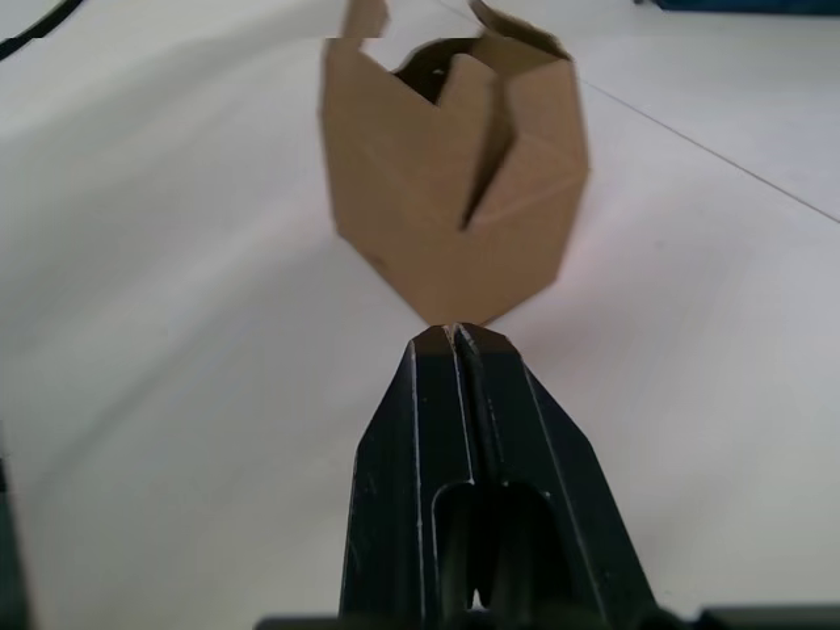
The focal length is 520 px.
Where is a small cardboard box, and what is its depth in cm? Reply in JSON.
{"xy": [456, 150], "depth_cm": 16.5}
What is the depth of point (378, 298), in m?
0.237
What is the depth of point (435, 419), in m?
0.066
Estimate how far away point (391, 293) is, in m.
0.237
